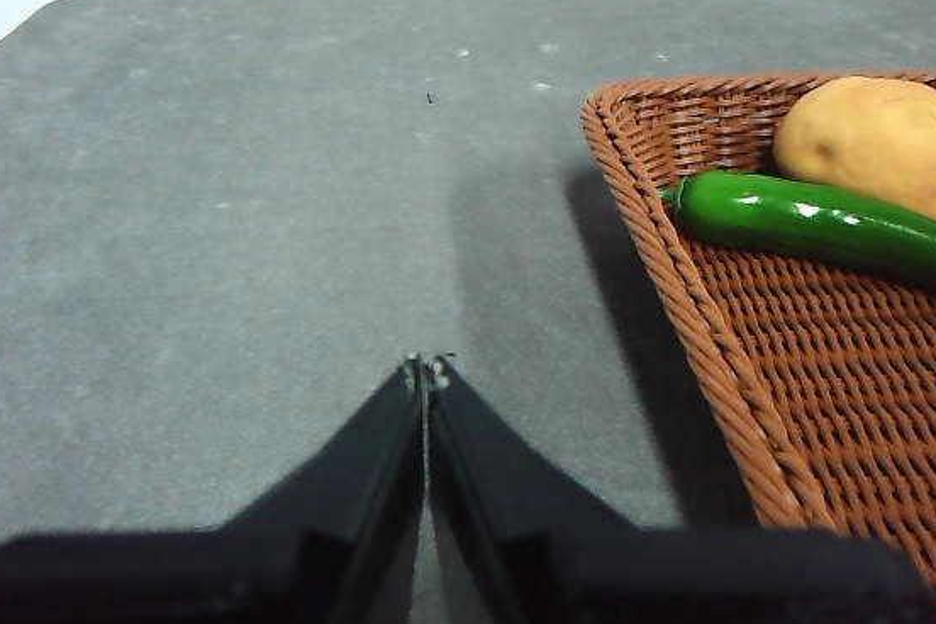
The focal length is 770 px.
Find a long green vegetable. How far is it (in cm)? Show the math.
Location: (811, 224)
Endpoints: (803, 257), (819, 186)
Span in pixels = sqrt((819 - 803)^2 + (257 - 186)^2) = 73 px
Actual span ≈ 3.0 cm
Depth = focal length * actual span / span in pixels = 770 * 3.0 / 73 = 31.6 cm
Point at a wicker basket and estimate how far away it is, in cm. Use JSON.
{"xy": [667, 260], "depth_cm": 24.9}
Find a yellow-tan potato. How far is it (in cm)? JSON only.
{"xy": [870, 143], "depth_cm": 31.9}
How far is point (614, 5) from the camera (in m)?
0.65
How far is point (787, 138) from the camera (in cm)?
34.4
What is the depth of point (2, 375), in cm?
30.5
